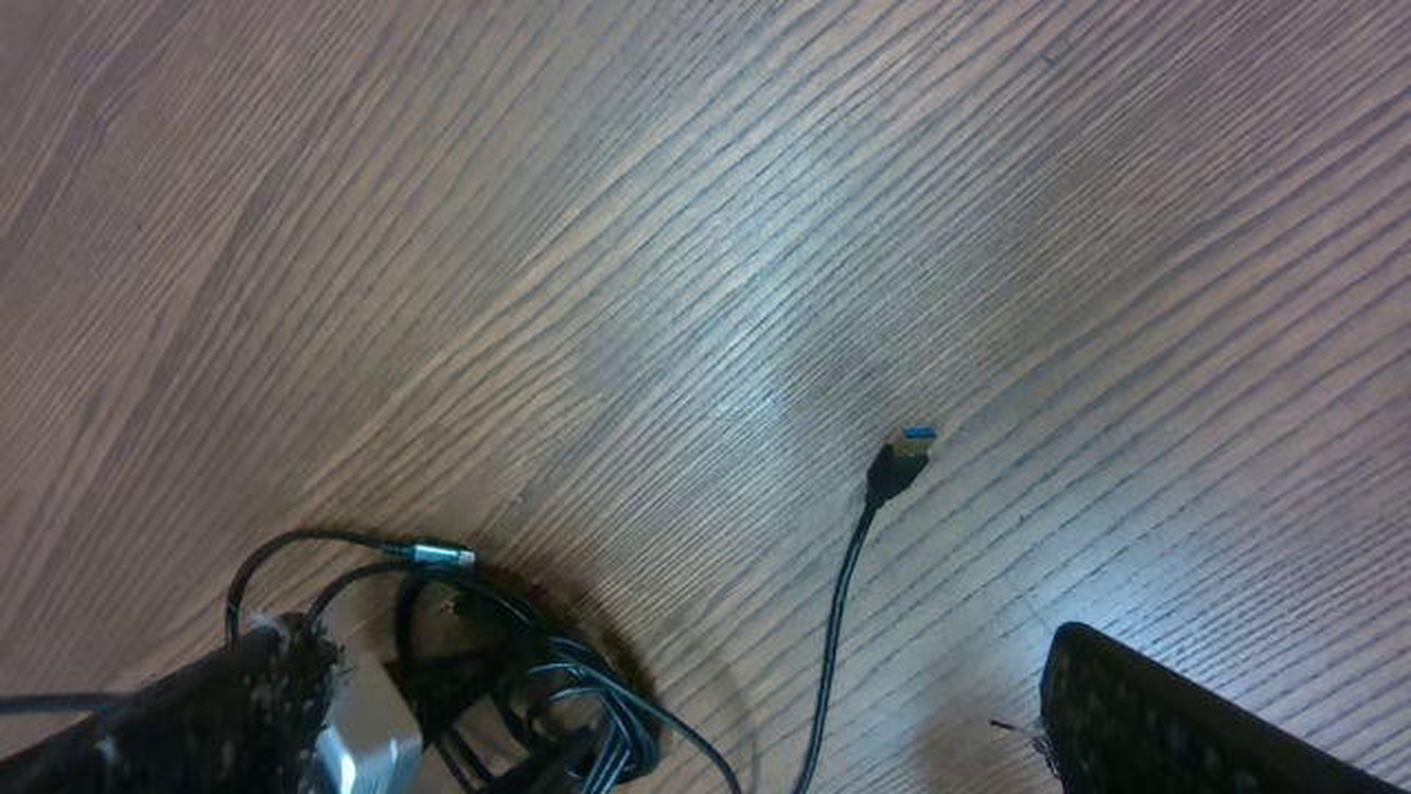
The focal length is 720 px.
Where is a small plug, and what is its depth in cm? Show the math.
Position in the image: (905, 455)
Edges: (867, 502), (926, 428)
Span in the image = sqrt((926 - 867)^2 + (502 - 428)^2) = 95 px
Actual span ≈ 3.9 cm
Depth = focal length * actual span / span in the image = 720 * 3.9 / 95 = 29.6 cm
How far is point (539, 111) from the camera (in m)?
0.304
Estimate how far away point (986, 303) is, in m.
0.274
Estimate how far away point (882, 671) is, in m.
0.307
